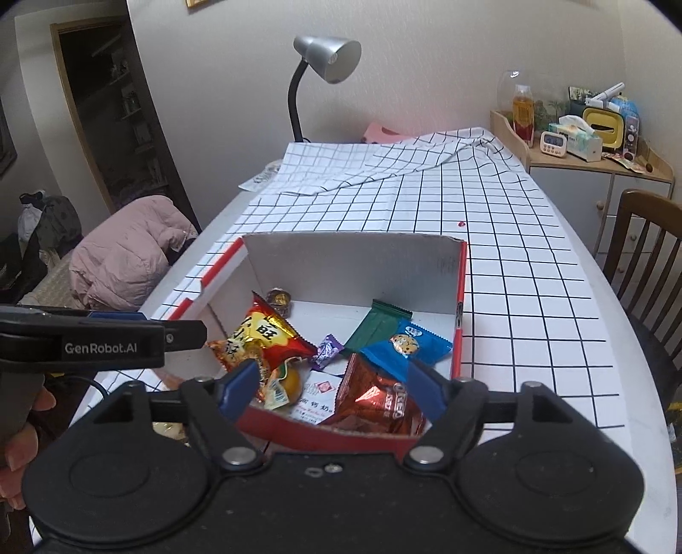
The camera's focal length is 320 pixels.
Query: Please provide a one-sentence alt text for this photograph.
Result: A gripper with blue fingertips is positioned before an open box of colourful wrapped packets on a table.
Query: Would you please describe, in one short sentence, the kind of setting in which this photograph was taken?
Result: The photograph was taken indoors, in a room furnished with a table, a wooden chair and a small cabinet.
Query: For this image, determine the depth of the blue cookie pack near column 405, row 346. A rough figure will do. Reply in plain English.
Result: Along the camera's viewing axis, the blue cookie pack near column 405, row 346 is 300 millimetres out.
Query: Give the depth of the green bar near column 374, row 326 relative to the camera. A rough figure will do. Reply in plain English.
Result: The green bar near column 374, row 326 sits 368 millimetres from the camera.
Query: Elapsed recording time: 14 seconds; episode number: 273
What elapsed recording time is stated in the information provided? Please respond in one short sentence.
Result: The stated elapsed recording time is 14 seconds.
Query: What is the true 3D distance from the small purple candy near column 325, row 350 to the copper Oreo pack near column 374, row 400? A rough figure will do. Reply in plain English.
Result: Straight-line distance, the small purple candy near column 325, row 350 to the copper Oreo pack near column 374, row 400: 111 millimetres.
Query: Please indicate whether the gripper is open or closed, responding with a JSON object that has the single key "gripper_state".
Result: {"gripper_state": "open"}
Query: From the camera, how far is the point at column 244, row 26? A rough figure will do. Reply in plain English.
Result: The point at column 244, row 26 appears at a camera distance of 777 millimetres.
